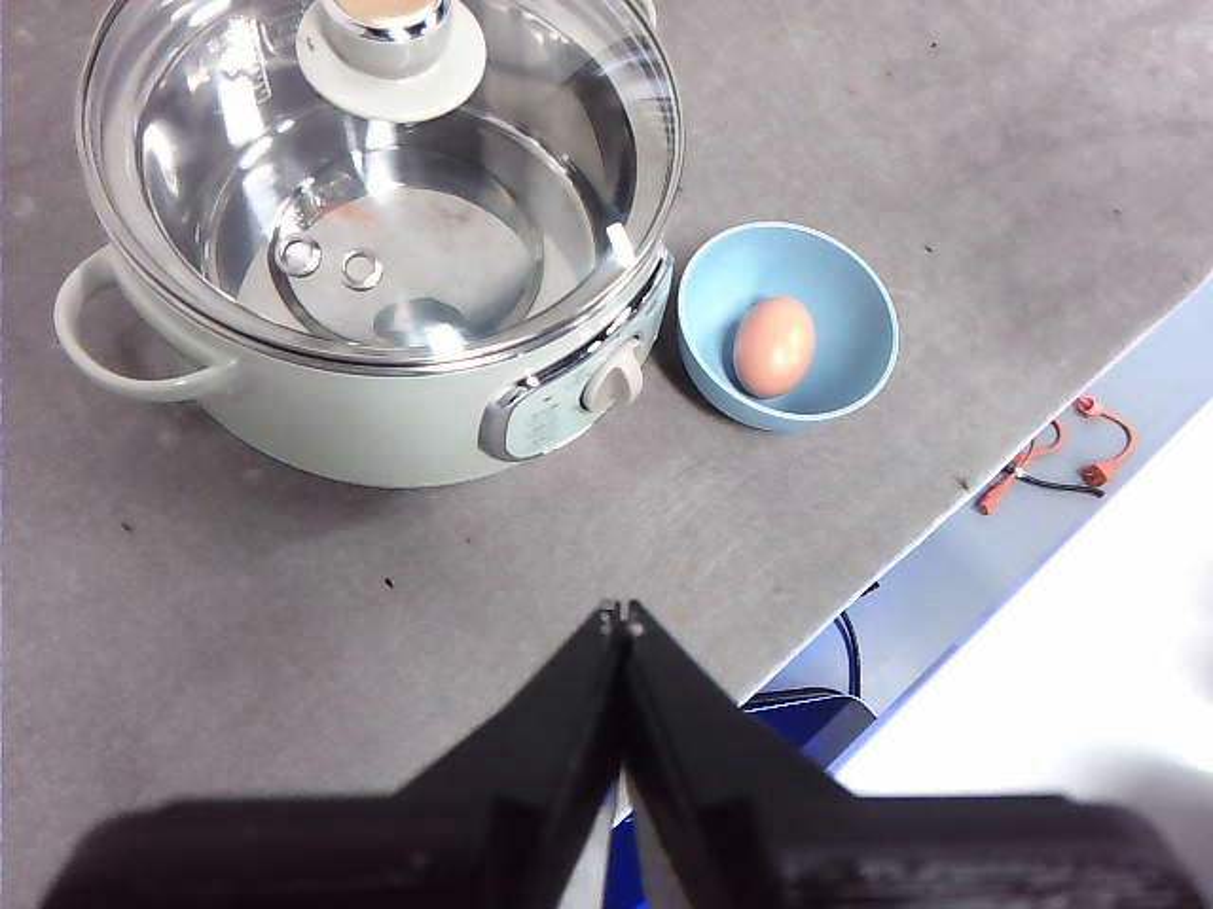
Measured from the camera, what are the coordinates of the lid along x right, y down, z forward? Please use metres.
(-0.107, -0.148, 0.470)

Identify the egg and give its position relative to the camera as x, y, z in metres, using the axes x right, y down, z forward.
(0.085, -0.067, 0.467)

